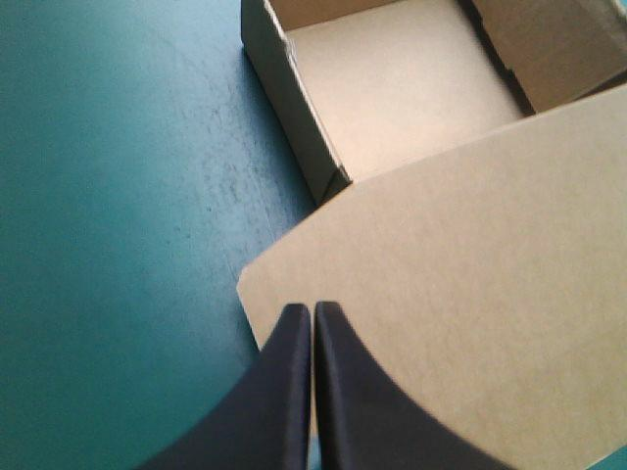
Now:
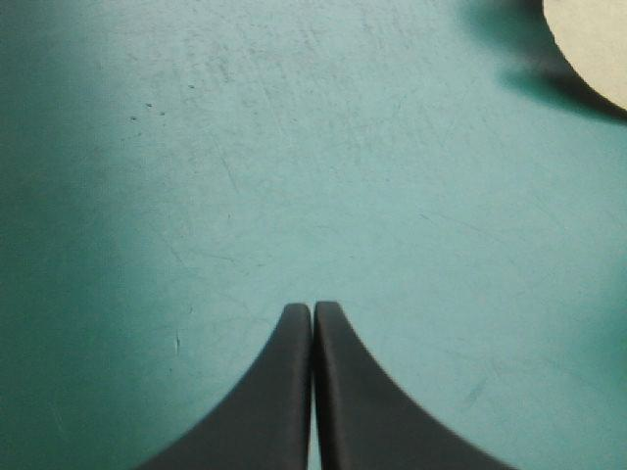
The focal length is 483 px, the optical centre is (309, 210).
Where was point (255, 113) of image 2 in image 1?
[256, 230]
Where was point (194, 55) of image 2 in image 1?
[210, 177]
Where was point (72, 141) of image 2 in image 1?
[126, 266]
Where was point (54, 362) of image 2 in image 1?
[131, 434]
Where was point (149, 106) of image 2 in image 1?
[178, 229]
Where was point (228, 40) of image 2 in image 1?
[237, 159]
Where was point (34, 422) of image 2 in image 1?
out of view
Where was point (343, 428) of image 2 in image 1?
on the gripper
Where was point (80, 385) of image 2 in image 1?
[148, 449]
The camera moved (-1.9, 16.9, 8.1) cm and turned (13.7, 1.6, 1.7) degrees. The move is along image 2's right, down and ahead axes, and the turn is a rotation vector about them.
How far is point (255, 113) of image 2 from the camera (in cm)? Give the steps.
In image 1: (256, 230)
Lens distortion: small
With the camera's turn undone = (256, 230) rotated by (-13.7, -1.6, -1.7) degrees = (242, 351)
Disparity in y = 351 - 113 = 238 px
Pixels from centre = 351 - 210 = 141 px
Depth = (focal length * move down - pixels from centre * move ahead) / disparity = (483 * 16.9 - 141 * 8.1) / 238 = (8162.7 - 1142.1) / 238 = 7020.6 / 238 = 29.5 cm
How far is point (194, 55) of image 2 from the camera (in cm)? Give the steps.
In image 1: (210, 177)
Lens distortion: small
With the camera's turn undone = (210, 177) rotated by (-13.7, -1.6, -1.7) degrees = (195, 297)
Disparity in y = 297 - 55 = 242 px
Pixels from centre = 297 - 210 = 87 px
Depth = (focal length * move down - pixels from centre * move ahead) / disparity = (483 * 16.9 - 87 * 8.1) / 242 = (8162.7 - 704.7) / 242 = 7458 / 242 = 30.8 cm
